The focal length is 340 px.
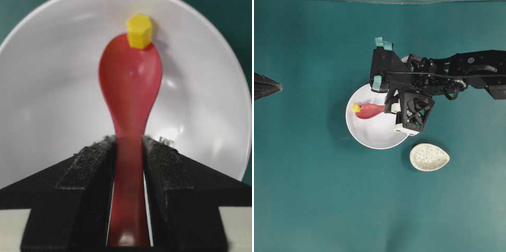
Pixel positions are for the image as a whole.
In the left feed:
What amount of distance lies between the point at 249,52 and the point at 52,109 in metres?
0.146

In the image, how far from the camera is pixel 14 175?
0.682 feet

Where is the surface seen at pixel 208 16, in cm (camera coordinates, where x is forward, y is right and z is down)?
(24.8, 6.0, -8.0)

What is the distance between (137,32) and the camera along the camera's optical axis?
0.619ft

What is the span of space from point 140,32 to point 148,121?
0.071 metres

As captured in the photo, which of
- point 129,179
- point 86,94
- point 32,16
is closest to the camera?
point 129,179

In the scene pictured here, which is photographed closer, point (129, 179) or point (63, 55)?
point (129, 179)

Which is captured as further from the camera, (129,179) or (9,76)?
(9,76)

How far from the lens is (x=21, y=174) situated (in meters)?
0.212

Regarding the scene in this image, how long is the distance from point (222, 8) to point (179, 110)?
0.275ft

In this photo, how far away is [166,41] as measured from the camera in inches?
8.05

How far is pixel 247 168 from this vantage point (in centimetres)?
24.7

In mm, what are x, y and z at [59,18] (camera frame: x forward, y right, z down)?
(195, -38, -61)

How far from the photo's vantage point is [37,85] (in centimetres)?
21.6

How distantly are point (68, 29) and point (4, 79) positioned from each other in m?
0.047

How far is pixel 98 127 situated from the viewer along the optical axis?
0.802 ft

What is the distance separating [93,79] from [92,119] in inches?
1.09

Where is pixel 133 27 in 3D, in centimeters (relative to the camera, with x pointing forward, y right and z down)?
(19.0, 0.4, -5.5)

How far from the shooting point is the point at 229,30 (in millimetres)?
248

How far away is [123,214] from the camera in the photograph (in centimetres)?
14.8

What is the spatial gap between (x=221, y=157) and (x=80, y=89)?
104mm

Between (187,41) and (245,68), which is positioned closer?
(187,41)

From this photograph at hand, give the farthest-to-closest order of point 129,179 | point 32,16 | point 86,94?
point 86,94, point 32,16, point 129,179
